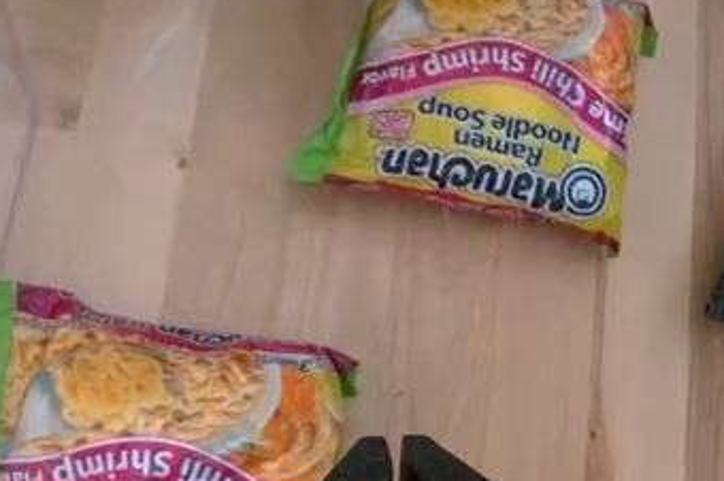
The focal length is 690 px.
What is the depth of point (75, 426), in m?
0.24
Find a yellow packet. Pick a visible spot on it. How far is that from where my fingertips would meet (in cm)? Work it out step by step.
Where the fingertips would meet: at (402, 464), depth: about 11.0 cm
Yellow packet: at (475, 124), depth: about 27.3 cm
Ahead = object depth - fingertip depth = 27.3 - 11.0 = 16.3 cm
Right of the fingertips: about 4.4 cm
Down from the fingertips: about -10.6 cm
Total distance = sqrt(ahead^2 + right^2 + down^2) = sqrt(16.3^2 + 4.4^2 + (-10.6)^2) = 19.9 cm
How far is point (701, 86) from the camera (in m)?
0.33
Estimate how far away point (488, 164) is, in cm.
27.4
